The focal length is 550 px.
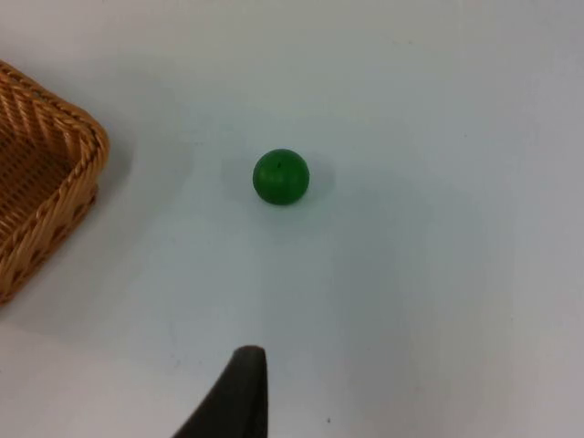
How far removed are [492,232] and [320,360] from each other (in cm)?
16.6

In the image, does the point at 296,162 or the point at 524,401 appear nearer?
the point at 524,401

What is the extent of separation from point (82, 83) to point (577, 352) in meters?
0.465

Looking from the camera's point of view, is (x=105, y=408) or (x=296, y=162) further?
(x=296, y=162)

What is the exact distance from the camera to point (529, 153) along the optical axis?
18.11 inches

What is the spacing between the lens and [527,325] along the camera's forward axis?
398 mm

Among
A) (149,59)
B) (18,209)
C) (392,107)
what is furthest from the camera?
(149,59)

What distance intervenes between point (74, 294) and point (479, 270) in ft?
1.002

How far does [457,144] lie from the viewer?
0.467 meters

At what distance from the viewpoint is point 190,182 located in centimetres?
46.3

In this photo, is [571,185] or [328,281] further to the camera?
[571,185]

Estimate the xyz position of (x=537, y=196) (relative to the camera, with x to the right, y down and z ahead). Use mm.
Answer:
(195, -30, 442)

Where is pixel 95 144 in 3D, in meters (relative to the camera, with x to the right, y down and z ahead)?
(-0.142, -0.066, 0.406)

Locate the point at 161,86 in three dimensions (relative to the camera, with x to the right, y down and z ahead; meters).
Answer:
(-0.118, -0.136, 0.510)

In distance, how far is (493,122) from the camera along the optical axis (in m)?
0.475

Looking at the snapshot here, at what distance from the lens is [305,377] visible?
38.8 centimetres

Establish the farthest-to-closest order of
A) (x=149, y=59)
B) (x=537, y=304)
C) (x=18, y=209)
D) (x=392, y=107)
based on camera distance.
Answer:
(x=149, y=59) → (x=392, y=107) → (x=18, y=209) → (x=537, y=304)

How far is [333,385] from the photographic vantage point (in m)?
0.385

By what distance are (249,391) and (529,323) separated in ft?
1.157

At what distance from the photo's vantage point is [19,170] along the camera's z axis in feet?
1.510

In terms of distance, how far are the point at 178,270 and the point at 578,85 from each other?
1.239 feet

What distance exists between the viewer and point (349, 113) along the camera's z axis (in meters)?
0.487

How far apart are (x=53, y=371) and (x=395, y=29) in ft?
1.361
